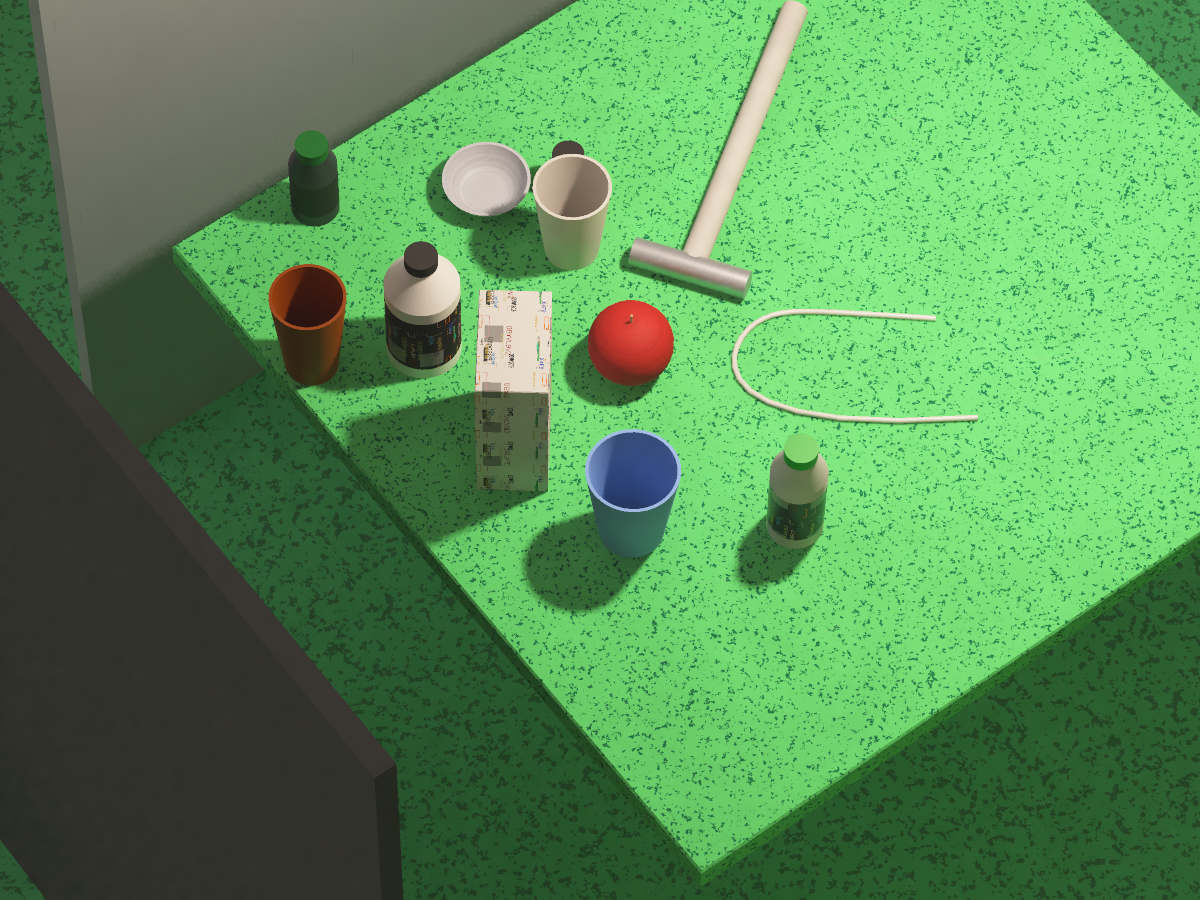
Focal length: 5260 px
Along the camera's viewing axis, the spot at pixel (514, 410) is 14.9 feet out.
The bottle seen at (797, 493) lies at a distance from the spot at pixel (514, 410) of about 0.8 feet.
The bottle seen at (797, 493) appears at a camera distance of 15.0 feet.
